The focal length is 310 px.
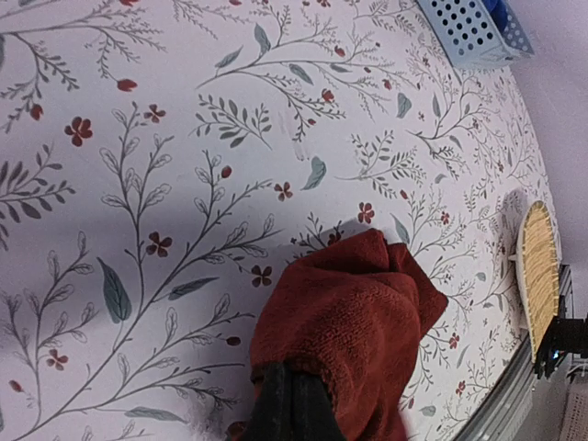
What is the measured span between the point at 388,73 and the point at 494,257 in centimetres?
24.6

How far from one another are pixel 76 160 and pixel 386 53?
281mm

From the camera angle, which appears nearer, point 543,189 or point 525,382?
point 525,382

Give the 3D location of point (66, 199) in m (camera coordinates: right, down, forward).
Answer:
(-0.118, -0.009, 0.135)

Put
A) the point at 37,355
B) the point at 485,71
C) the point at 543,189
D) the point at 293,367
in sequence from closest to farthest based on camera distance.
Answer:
the point at 293,367 < the point at 37,355 < the point at 485,71 < the point at 543,189

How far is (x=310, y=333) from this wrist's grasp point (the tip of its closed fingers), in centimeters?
1.5

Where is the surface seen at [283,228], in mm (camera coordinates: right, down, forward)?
(-5, 8, 193)

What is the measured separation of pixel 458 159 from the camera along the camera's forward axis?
1.001 ft

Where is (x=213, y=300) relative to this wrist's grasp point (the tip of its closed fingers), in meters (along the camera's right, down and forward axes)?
(-0.044, -0.005, 0.073)

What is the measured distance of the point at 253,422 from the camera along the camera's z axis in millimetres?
61

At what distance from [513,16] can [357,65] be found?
38.5 centimetres

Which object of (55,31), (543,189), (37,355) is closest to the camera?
(37,355)

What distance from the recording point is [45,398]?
0.11 m

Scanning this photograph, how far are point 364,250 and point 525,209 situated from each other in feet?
1.24

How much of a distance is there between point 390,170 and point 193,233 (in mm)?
165

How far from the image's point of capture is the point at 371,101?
0.816 feet

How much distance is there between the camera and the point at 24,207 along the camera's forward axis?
12.3 centimetres

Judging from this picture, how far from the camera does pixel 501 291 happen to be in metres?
0.32

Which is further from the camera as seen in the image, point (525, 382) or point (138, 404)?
point (525, 382)

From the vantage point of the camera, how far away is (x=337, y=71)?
0.23m

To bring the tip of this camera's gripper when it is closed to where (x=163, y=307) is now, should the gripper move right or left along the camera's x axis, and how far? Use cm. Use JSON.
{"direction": "left", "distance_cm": 6.9}

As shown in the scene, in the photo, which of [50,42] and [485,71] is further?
[485,71]

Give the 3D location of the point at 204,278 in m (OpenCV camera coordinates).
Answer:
(-0.048, 0.035, 0.166)

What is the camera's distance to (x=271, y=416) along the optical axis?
0.06m

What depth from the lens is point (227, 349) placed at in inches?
6.52

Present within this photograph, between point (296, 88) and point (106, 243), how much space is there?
0.530 ft

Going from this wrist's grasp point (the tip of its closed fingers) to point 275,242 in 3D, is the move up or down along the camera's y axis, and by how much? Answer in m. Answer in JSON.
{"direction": "up", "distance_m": 0.036}
